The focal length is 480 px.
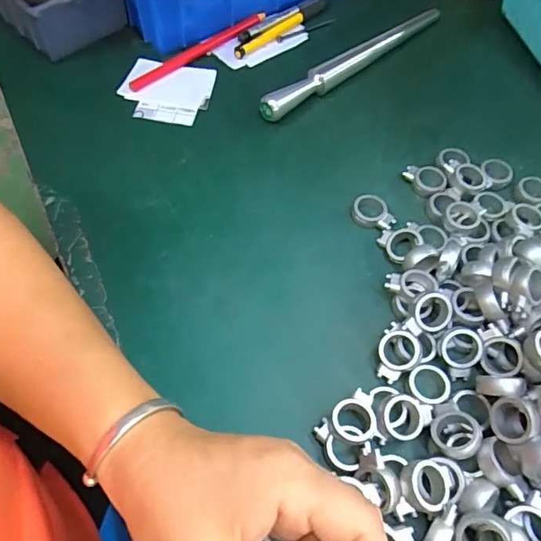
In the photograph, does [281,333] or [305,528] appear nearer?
[305,528]

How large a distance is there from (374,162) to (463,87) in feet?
0.456

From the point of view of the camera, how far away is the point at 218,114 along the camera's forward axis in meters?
0.441

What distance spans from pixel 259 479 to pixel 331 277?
0.194m

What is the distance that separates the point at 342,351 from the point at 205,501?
161 mm

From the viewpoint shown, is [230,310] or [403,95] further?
[403,95]

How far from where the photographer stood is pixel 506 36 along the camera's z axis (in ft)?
1.682

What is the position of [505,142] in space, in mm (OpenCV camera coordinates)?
(211, -115, 443)

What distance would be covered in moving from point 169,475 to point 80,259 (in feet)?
0.679

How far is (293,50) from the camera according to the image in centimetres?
48.8

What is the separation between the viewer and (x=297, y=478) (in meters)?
0.180

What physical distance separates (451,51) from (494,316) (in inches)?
12.07

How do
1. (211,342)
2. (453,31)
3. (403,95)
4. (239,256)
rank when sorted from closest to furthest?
(211,342) < (239,256) < (403,95) < (453,31)

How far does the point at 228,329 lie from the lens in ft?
1.091

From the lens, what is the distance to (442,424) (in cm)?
28.8

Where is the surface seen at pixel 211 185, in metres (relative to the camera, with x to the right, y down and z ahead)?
(-0.048, -0.069, 0.393)

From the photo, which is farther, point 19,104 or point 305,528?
point 19,104

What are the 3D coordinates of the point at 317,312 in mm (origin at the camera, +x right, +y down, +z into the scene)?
(33, 30, 341)

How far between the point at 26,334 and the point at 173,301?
0.121 m

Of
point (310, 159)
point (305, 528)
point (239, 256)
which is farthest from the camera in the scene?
point (310, 159)

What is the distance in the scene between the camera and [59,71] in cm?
46.7

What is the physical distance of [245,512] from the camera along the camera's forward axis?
18.1 cm

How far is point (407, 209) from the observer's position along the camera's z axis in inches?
15.30
